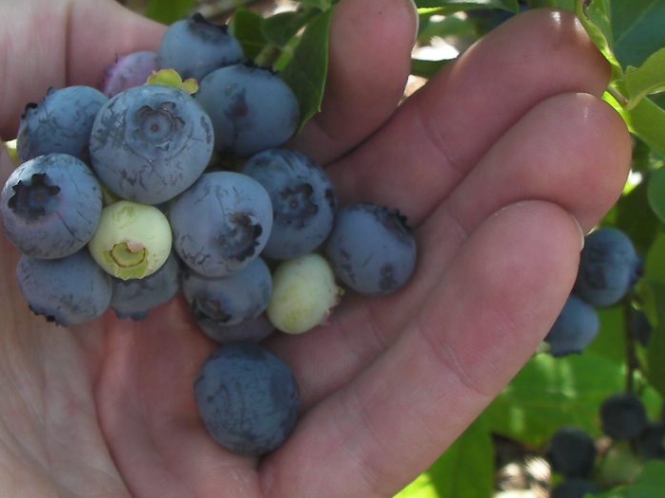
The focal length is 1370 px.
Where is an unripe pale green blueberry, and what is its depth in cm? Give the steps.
Pixel: (131, 240)
Edges: (88, 252), (168, 227)
Size in pixels = √((168 − 88)² + (252 − 227)²) = 84 px
True size ≈ 1.1 cm
Depth = focal length × true size ÷ size in pixels = 1370 × 1.1 ÷ 84 = 17.9 cm
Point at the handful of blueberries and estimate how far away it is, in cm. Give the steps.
Pixel: (193, 216)
Edges: (54, 88), (313, 325)
Size in pixels = √((313 − 54)² + (325 − 88)²) = 351 px
True size ≈ 4.9 cm
Depth = focal length × true size ÷ size in pixels = 1370 × 4.9 ÷ 351 = 19.1 cm
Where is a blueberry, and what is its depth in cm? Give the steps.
Pixel: (151, 143)
Edges: (95, 170), (208, 117)
Size in pixels = √((208 − 95)² + (170 − 117)²) = 125 px
True size ≈ 1.6 cm
Depth = focal length × true size ÷ size in pixels = 1370 × 1.6 ÷ 125 = 17.5 cm
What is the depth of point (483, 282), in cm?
19.3
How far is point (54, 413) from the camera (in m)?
0.21
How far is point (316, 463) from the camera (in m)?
0.20
